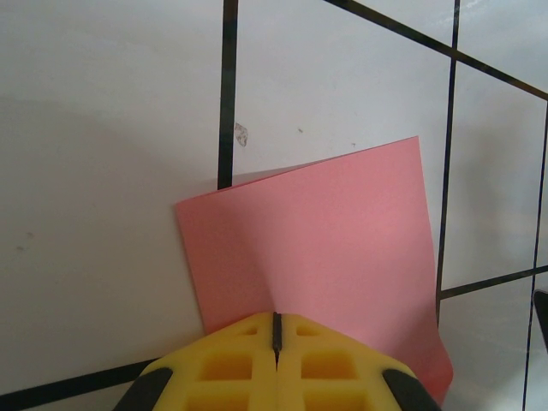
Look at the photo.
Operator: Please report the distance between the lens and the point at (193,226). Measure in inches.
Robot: around 3.2 in
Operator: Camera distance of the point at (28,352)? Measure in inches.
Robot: around 2.6 in
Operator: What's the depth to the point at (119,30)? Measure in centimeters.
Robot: around 7.0 cm
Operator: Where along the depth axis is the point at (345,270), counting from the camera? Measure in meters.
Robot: around 0.110 m
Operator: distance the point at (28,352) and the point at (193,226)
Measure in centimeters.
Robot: around 4.0 cm
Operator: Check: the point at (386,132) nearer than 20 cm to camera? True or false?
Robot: true
